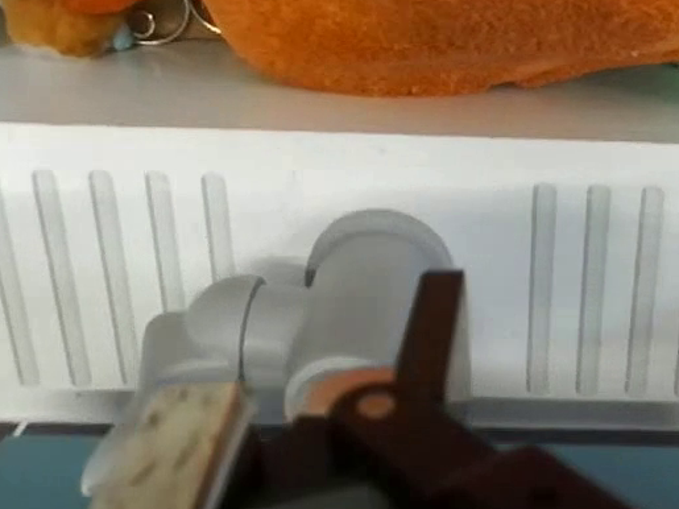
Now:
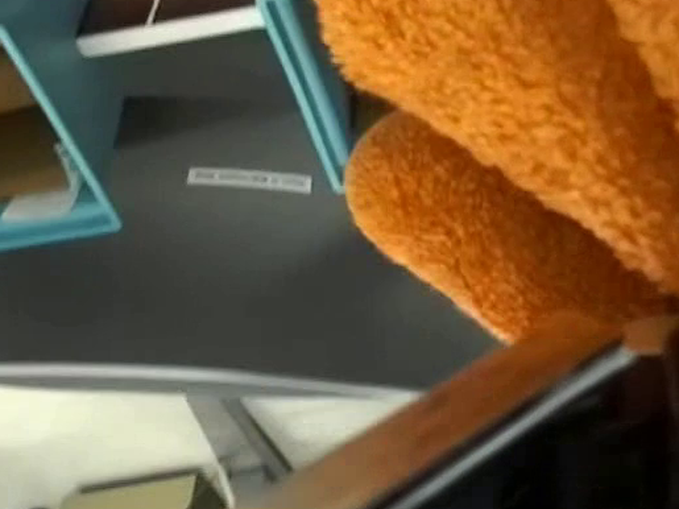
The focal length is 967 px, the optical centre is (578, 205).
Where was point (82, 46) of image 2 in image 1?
out of view
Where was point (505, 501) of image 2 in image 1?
on the gripper
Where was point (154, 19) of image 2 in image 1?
out of view
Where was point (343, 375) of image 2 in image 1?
out of view
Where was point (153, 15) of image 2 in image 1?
out of view
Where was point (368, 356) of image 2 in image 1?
out of view
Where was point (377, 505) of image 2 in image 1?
on the gripper
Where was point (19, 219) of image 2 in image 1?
out of view
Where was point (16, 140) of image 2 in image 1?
out of view
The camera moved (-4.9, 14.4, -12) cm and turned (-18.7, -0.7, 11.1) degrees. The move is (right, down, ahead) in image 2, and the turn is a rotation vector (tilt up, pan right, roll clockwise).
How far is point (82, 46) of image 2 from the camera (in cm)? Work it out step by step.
Same point in image 1: out of view, so can't triangulate
Depth by eye ≈ 39.9 cm
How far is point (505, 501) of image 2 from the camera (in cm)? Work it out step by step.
Same point in image 1: it moves with the camera, so can't triangulate
Depth by eye ≈ 10.5 cm
